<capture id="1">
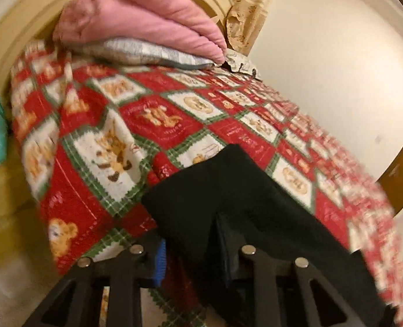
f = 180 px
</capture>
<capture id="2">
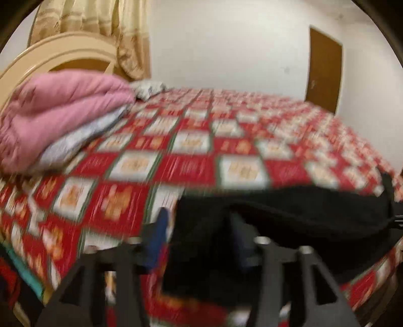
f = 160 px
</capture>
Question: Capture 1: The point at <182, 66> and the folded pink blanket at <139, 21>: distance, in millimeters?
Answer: 202

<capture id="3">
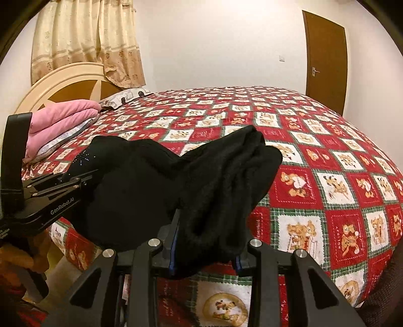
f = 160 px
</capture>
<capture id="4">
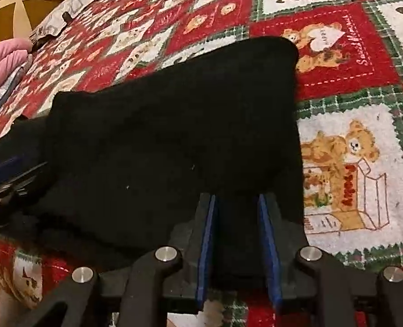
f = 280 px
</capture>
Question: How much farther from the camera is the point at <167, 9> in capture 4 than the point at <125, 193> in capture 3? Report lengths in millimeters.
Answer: 247

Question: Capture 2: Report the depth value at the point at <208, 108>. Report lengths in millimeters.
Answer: 611

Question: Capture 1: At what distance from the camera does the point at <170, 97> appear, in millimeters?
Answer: 265

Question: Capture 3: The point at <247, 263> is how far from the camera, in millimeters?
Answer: 64

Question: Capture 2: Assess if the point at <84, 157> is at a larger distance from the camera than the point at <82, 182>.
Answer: Yes.

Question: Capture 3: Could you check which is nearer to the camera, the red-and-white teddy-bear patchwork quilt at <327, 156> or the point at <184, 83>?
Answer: red-and-white teddy-bear patchwork quilt at <327, 156>

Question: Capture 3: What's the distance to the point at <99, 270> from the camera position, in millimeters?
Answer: 50

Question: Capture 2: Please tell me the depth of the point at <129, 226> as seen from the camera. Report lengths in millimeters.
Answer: 172

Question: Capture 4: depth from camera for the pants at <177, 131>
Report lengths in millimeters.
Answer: 158

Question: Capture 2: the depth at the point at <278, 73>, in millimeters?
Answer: 1797

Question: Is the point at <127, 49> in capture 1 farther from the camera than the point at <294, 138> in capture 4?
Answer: Yes.

